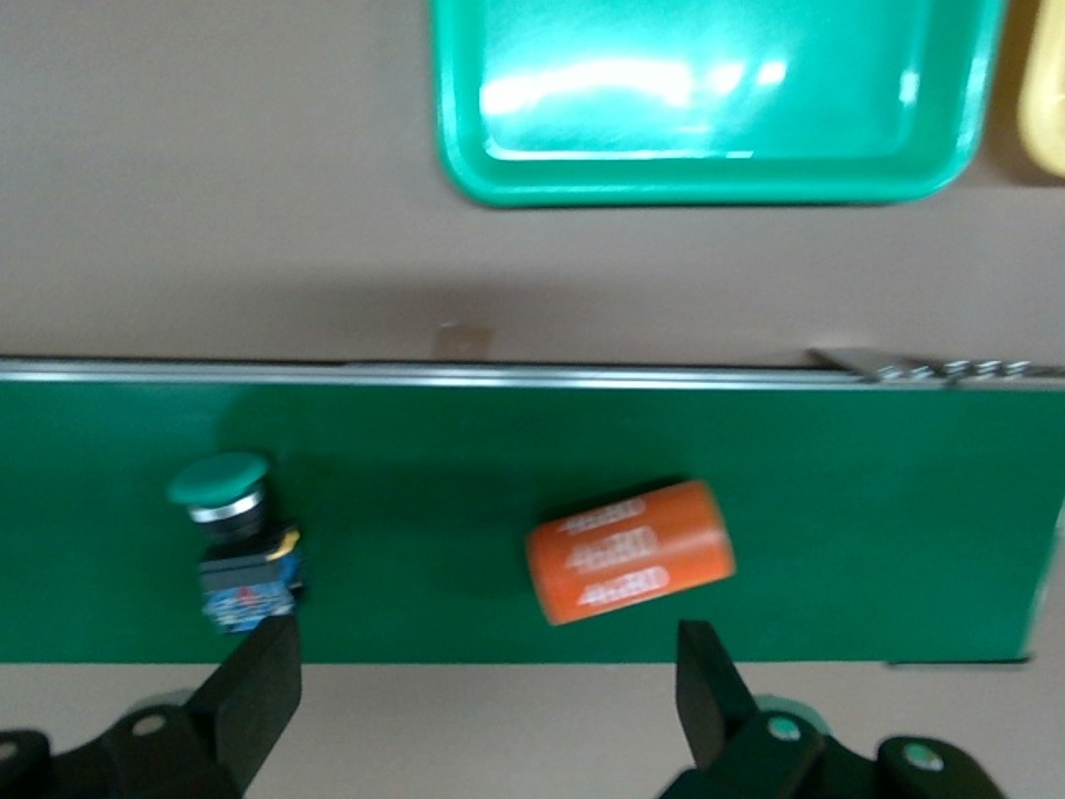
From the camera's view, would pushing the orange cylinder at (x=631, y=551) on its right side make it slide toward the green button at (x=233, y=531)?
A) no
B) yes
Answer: B
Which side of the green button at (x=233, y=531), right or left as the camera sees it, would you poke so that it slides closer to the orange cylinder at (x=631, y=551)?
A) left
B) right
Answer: A
